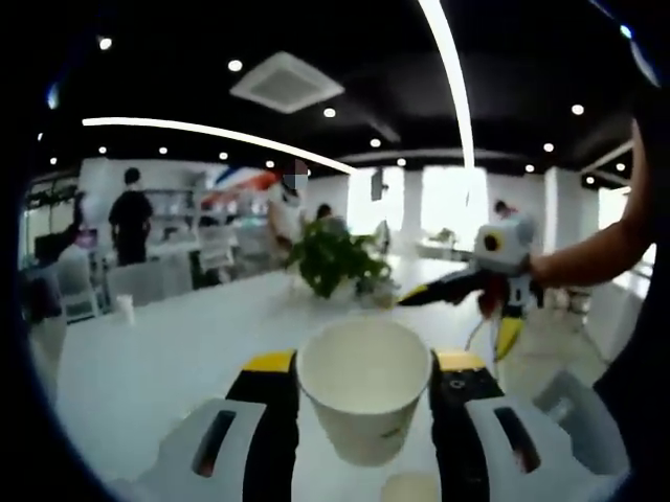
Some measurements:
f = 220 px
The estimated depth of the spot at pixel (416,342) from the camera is 10.3 centimetres.
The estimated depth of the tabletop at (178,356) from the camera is 39.6 centimetres.
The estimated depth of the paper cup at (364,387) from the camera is 9.0 centimetres.
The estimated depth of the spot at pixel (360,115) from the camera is 319.7 centimetres.
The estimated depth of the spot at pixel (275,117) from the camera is 317.5 centimetres.
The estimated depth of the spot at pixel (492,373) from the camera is 40.3 centimetres.
